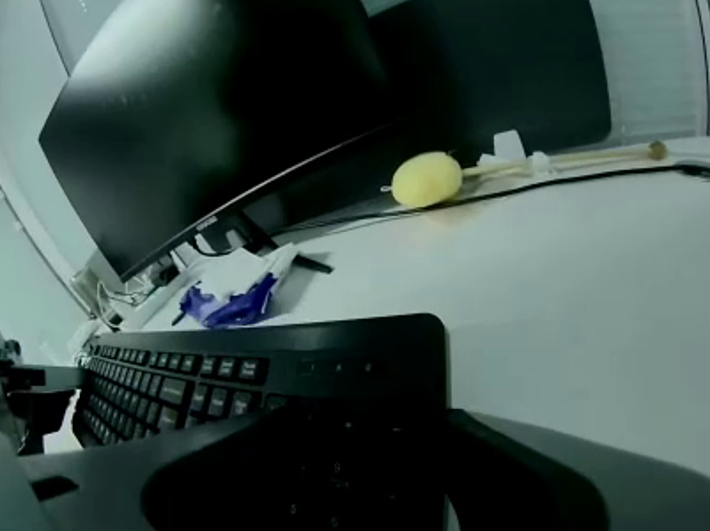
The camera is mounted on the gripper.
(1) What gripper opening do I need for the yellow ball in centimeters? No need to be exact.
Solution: My estimate is 8 centimetres.
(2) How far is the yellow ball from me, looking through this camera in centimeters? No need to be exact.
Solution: It's about 30 centimetres away.
